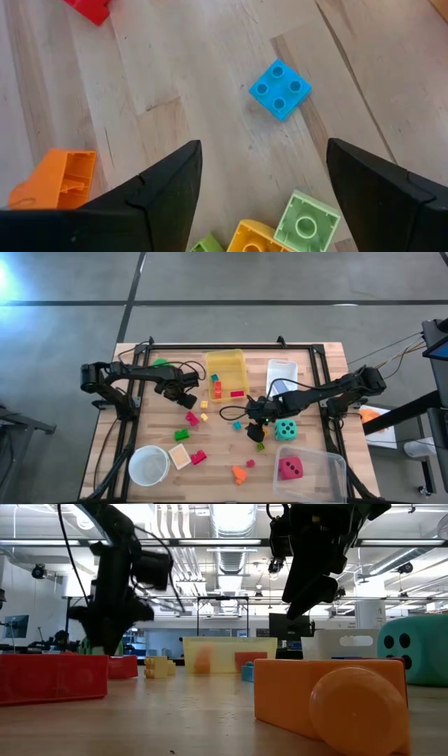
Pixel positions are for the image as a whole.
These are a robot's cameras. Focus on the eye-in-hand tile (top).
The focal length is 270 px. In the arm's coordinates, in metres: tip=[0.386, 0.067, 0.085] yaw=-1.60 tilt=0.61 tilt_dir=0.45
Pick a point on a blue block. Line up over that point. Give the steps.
Blue block: pixel (279, 88)
Spot straight below the gripper: (298, 154)
Offset right in the picture ≈ -0.008 m
Offset up in the picture ≈ 0.045 m
Picture right, in the arm's axes = (cos(yaw), sin(yaw)) = (cos(-1.60), sin(-1.60)) = (-0.029, -1.000)
Picture up, in the arm's axes = (-sin(yaw), cos(yaw)) = (1.000, -0.029)
Move = offset right × picture right + offset up × picture up = -0.008 × (-0.029, -1.000) + 0.045 × (1.000, -0.029) = (0.045, 0.007) m
Target = tip + move = (0.386, 0.067) + (0.045, 0.007) = (0.431, 0.074) m
Distance to move = √(0.045² + 0.007²) = 0.046 m
Lined up before moving (within 0.02 m)? 0.046 ≥ 0.02, so no
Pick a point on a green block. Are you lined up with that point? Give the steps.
Green block: pixel (306, 224)
Spot straight below the gripper: (298, 154)
Offset right in the picture ≈ 0.006 m
Offset up in the picture ≈ -0.044 m
Picture right, in the arm's axes = (cos(yaw), sin(yaw)) = (cos(-1.60), sin(-1.60)) = (-0.029, -1.000)
Picture up, in the arm's axes = (-sin(yaw), cos(yaw)) = (1.000, -0.029)
Move = offset right × picture right + offset up × picture up = 0.006 × (-0.029, -1.000) + (-0.044) × (1.000, -0.029) = (-0.044, -0.005) m
Target = tip + move = (0.386, 0.067) + (-0.044, -0.005) = (0.342, 0.062) m
Distance to move = √((-0.044)² + (-0.005)²) = 0.044 m
Lined up (within 0.02 m)? 0.044 ≥ 0.02, so no
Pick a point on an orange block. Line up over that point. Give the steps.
Orange block: pixel (54, 180)
Spot straight below the gripper: (298, 154)
Offset right in the picture ≈ -0.186 m
Offset up in the picture ≈ -0.020 m
Picture right, in the arm's axes = (cos(yaw), sin(yaw)) = (cos(-1.60), sin(-1.60)) = (-0.029, -1.000)
Picture up, in the arm's axes = (-sin(yaw), cos(yaw)) = (1.000, -0.029)
Move = offset right × picture right + offset up × picture up = -0.186 × (-0.029, -1.000) + (-0.020) × (1.000, -0.029) = (-0.015, 0.187) m
Target = tip + move = (0.386, 0.067) + (-0.015, 0.187) = (0.371, 0.254) m
Distance to move = √((-0.015)² + 0.187²) = 0.188 m
Lined up before moving (within 0.02 m)? 0.188 ≥ 0.02, so no
